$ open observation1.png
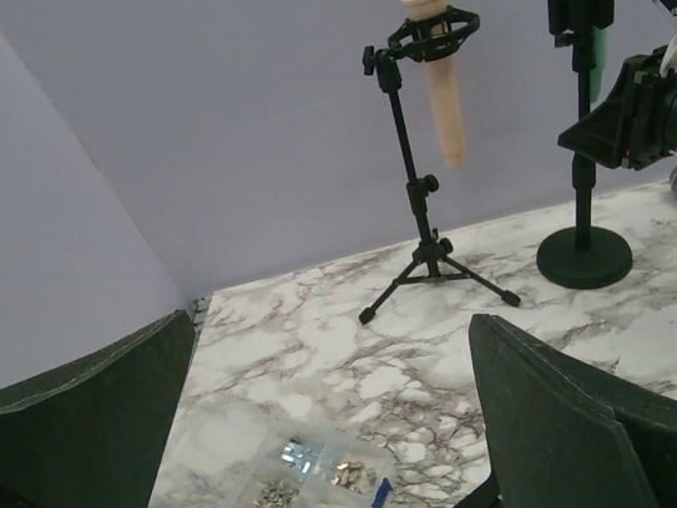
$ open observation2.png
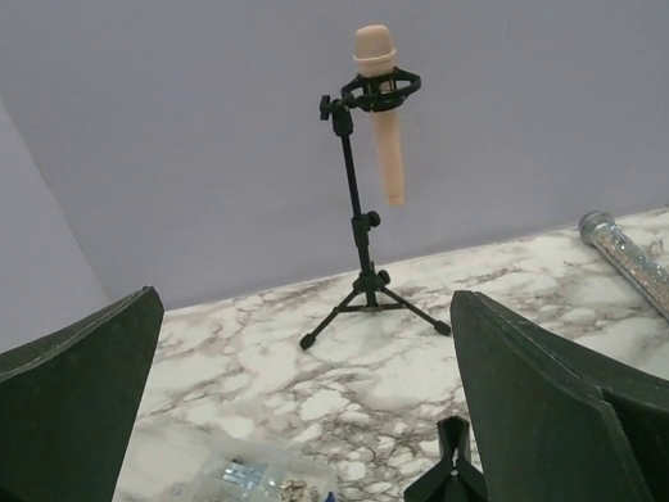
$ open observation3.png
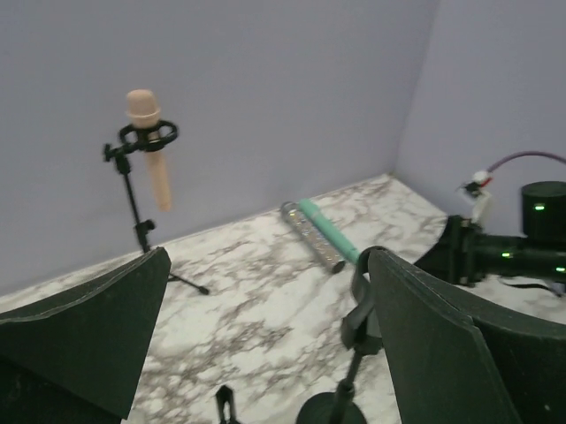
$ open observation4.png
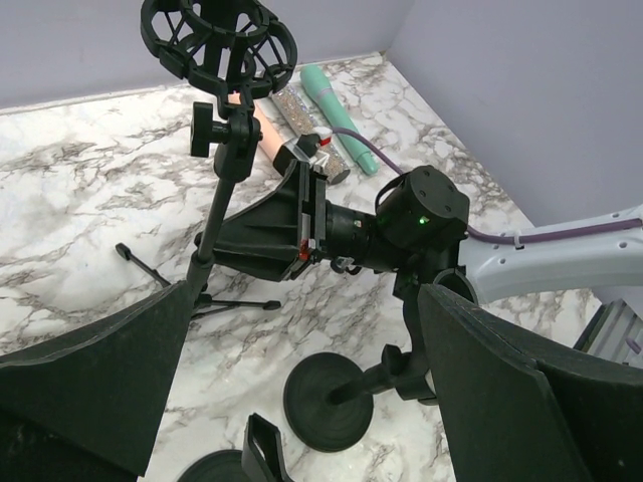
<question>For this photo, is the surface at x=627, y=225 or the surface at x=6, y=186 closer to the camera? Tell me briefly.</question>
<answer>Going with the surface at x=627, y=225.</answer>
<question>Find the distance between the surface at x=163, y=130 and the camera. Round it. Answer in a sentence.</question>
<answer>Its depth is about 56 cm.</answer>
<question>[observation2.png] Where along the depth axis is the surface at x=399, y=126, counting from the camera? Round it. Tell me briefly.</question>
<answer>About 70 cm from the camera.</answer>
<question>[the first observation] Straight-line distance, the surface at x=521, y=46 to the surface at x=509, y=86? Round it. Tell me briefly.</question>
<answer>Roughly 5 cm in a straight line.</answer>
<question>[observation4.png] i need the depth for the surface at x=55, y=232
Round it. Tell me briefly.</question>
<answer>Roughly 44 cm from the viewpoint.</answer>
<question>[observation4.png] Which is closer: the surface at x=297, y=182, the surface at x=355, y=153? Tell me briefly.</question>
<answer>Should be the surface at x=297, y=182.</answer>
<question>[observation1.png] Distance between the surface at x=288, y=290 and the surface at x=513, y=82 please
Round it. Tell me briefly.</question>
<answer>~42 cm</answer>
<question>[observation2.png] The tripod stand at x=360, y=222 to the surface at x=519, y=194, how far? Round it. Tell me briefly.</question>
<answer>Close to 30 cm.</answer>
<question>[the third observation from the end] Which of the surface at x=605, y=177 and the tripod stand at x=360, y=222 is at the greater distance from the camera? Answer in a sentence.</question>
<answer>The surface at x=605, y=177 lies farther out.</answer>
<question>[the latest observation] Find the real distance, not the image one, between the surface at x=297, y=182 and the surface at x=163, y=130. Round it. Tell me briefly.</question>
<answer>30 cm</answer>
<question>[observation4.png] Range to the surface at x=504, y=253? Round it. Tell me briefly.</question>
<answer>About 36 cm from the camera.</answer>
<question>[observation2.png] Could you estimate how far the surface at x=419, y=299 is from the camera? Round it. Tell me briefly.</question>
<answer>Depth: 73 cm.</answer>
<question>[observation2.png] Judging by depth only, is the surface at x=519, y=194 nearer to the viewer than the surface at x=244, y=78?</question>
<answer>No.</answer>
